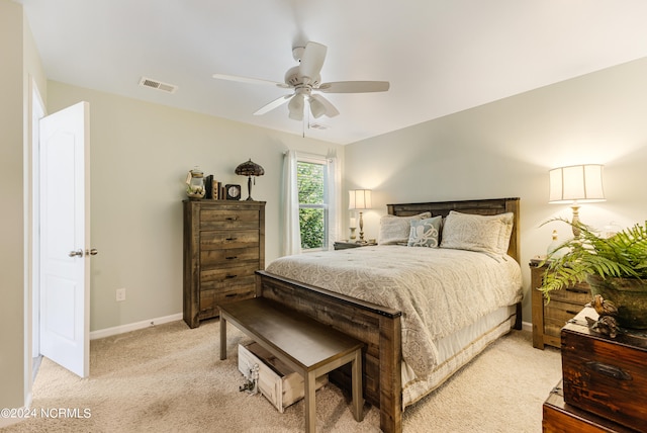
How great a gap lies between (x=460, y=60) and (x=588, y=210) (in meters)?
1.83

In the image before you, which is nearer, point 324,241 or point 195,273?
point 195,273

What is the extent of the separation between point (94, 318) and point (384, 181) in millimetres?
3945

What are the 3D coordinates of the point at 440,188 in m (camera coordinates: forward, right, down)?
(3.73, 1.53, -0.37)

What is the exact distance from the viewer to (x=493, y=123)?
3.23 m

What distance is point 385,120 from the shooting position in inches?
152

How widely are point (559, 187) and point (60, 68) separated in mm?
4488

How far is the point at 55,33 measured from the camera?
204cm

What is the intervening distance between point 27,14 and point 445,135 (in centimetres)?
395

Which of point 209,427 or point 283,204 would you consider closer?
point 209,427

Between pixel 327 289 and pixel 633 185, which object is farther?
pixel 633 185

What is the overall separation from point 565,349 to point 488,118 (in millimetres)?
3053

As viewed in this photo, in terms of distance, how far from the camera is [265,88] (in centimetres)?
287

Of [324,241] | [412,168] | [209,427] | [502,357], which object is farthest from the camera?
[324,241]

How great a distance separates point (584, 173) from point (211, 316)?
3.84m

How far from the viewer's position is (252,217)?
11.6ft

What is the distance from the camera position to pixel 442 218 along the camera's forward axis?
3.52 metres

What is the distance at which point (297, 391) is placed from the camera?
1.80 m

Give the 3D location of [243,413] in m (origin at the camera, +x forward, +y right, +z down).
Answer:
(1.73, -0.49, 1.20)

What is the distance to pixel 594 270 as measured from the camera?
0.89 metres

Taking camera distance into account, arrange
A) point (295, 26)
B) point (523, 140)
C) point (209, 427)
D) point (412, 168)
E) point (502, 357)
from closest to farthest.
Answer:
point (209, 427) < point (295, 26) < point (502, 357) < point (523, 140) < point (412, 168)

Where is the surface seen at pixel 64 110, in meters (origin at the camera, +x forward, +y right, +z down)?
(2.19, -2.00, -0.81)

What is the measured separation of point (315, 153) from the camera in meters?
4.71
